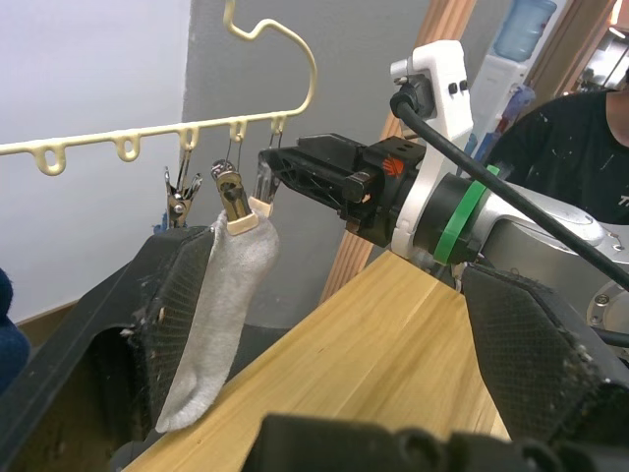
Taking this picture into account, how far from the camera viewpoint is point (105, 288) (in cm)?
6.7

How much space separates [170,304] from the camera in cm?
7.0

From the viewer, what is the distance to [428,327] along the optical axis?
0.509 meters

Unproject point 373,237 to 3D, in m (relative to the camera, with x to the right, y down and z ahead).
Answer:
(0.035, 0.001, 0.226)

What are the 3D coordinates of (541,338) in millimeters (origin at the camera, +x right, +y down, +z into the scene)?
(43, 19, 72)

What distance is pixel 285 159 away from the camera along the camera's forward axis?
0.731 ft

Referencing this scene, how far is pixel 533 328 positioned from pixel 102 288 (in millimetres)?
81

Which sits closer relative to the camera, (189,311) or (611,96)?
(189,311)

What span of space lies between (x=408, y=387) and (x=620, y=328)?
26.6cm

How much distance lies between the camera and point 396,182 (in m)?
0.209

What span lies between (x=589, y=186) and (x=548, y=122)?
0.593 feet

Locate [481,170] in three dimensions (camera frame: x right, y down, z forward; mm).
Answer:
(66, -26, 151)

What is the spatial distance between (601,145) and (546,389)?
1046 millimetres

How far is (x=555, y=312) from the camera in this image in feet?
0.236

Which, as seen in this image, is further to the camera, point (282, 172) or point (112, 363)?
point (282, 172)

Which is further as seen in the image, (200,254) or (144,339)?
(200,254)

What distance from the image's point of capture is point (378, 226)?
0.221 meters

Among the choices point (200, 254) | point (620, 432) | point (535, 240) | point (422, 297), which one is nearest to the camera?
point (620, 432)

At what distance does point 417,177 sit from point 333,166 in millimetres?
47

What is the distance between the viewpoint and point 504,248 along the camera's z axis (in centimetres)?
19.4

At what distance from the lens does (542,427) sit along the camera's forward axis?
0.069 meters

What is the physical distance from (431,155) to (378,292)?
0.397 metres

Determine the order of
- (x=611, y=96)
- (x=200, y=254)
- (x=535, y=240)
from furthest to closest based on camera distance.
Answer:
(x=611, y=96), (x=535, y=240), (x=200, y=254)
